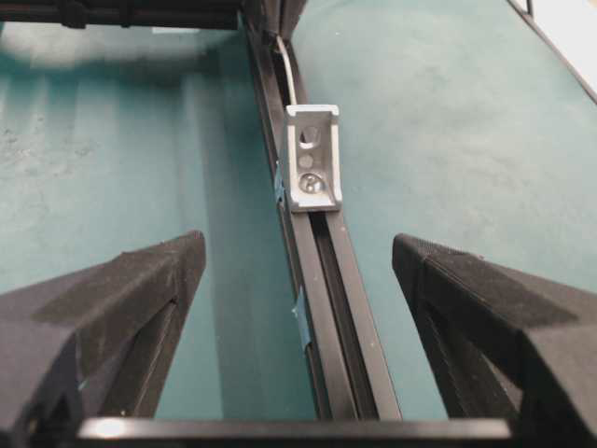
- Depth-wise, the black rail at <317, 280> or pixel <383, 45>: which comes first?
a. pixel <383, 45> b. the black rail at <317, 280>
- b
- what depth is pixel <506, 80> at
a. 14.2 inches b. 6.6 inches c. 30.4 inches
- a
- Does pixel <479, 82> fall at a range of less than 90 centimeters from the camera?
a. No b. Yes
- b
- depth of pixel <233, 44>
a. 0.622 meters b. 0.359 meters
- b
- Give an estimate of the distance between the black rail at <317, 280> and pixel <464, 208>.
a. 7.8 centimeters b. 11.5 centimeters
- b
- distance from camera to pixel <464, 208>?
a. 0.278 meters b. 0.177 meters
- a
